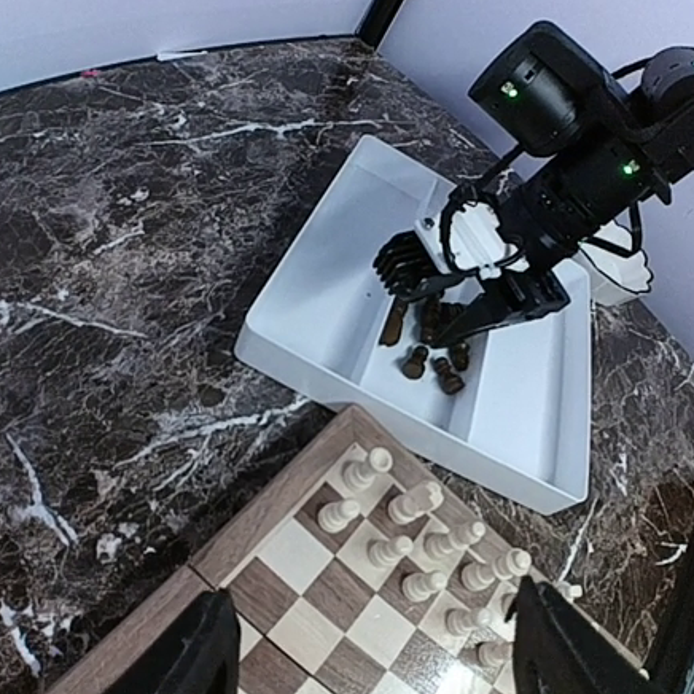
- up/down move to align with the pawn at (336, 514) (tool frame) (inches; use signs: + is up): -4
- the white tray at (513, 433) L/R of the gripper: right
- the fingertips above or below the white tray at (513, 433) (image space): below
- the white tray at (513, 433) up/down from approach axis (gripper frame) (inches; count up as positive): -6
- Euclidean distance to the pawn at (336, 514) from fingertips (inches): 7
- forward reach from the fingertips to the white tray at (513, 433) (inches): 11
